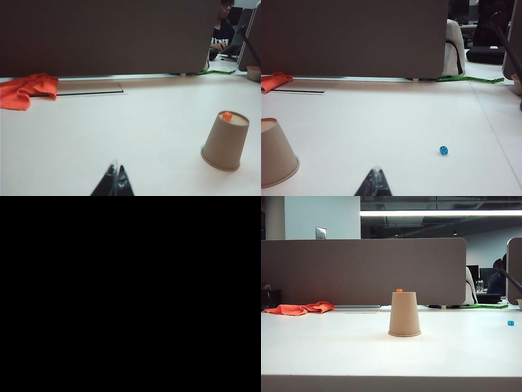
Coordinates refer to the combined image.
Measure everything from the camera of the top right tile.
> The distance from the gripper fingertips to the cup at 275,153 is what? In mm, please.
272 mm.
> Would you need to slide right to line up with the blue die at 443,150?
Yes.
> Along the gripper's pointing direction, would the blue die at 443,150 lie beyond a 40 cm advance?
No.
